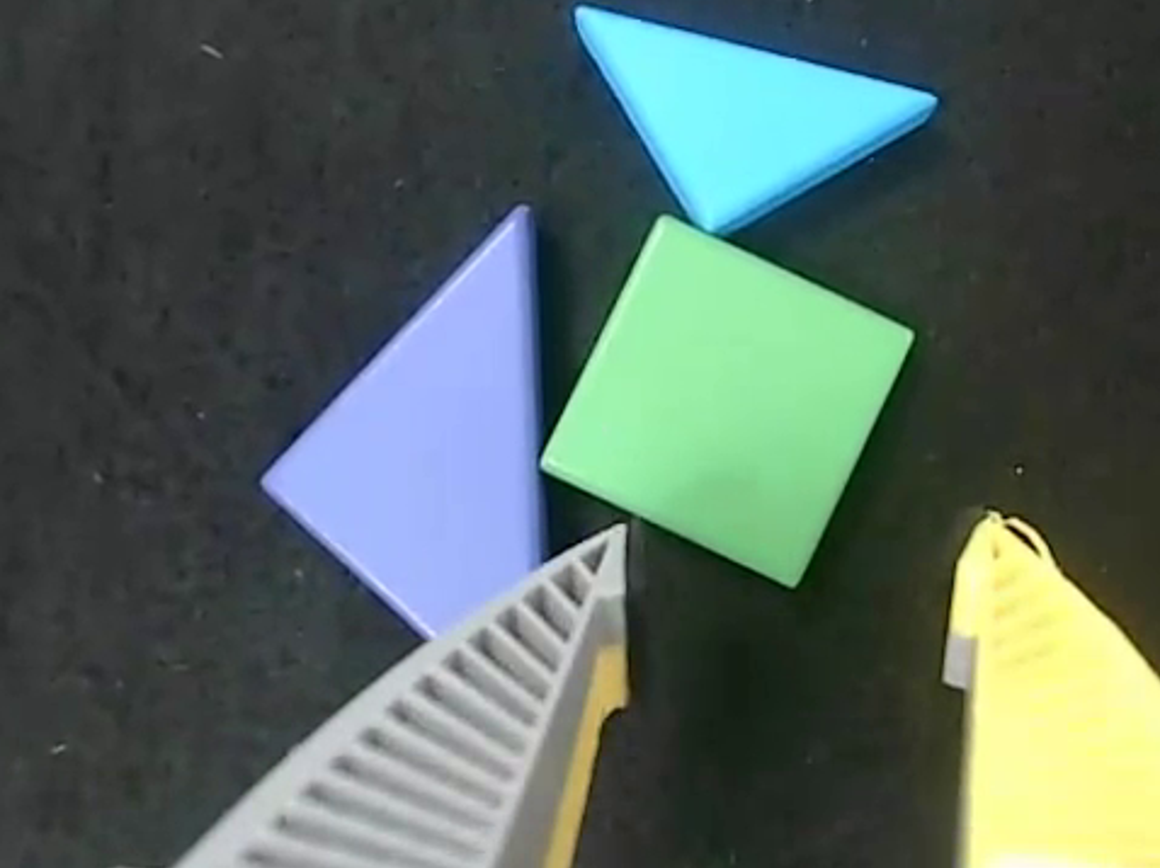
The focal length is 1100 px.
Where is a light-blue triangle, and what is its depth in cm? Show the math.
Position in the image: (755, 117)
Opposite edges: (711, 233), (757, 50)
Size in the image = √((757 − 711)² + (233 − 50)²) = 189 px
Actual size ≈ 2.3 cm
Depth = focal length × actual size / size in the image = 1100 × 2.3 / 189 = 13.4 cm
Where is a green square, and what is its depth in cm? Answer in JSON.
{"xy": [731, 396], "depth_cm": 13.2}
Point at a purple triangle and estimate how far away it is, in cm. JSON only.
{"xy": [440, 457], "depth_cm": 13.2}
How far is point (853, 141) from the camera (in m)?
0.136
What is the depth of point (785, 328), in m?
0.133
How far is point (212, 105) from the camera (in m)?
0.146
